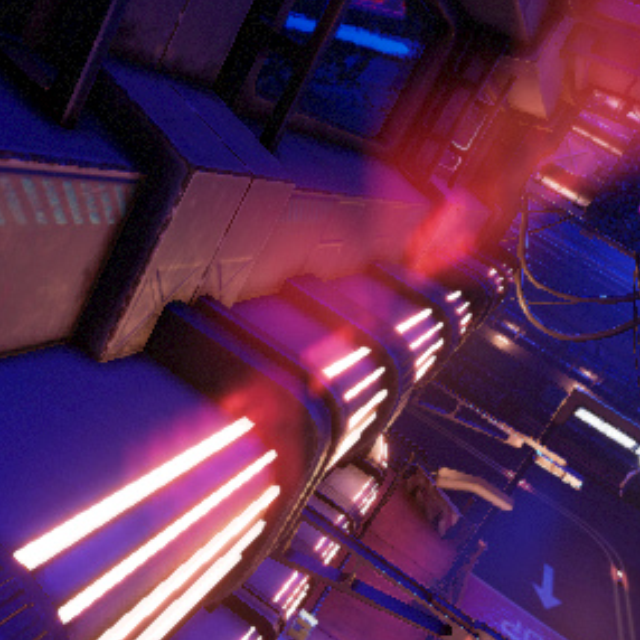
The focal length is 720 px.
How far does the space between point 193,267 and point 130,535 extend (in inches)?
43.8

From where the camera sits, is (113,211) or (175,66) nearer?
(113,211)

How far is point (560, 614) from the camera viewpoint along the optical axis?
890 inches

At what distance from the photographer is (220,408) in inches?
104

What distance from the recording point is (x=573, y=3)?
19.6 ft

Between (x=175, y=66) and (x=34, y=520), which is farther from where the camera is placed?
(x=175, y=66)

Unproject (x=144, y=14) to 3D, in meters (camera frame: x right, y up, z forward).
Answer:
(-0.60, 1.07, 2.54)

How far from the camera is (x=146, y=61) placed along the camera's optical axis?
2.70 m

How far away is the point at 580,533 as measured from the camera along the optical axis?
29.2m

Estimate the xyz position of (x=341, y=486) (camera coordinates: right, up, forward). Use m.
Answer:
(0.42, -2.91, 12.60)

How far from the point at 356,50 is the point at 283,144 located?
1.48 meters

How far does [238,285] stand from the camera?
3.19 m

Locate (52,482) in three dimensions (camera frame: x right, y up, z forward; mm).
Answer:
(-663, -406, 1870)

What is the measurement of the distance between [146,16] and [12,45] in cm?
55

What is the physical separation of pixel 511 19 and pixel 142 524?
5.19 metres

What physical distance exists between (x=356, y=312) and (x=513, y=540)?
23847 millimetres

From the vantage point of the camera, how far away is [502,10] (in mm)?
5469

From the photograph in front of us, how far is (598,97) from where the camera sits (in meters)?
17.7

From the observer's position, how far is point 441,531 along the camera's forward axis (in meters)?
22.9

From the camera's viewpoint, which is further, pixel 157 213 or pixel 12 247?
pixel 157 213

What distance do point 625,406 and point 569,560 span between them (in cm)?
1709

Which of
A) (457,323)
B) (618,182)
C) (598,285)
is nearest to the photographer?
(457,323)

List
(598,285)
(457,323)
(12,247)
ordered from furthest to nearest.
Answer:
1. (598,285)
2. (457,323)
3. (12,247)
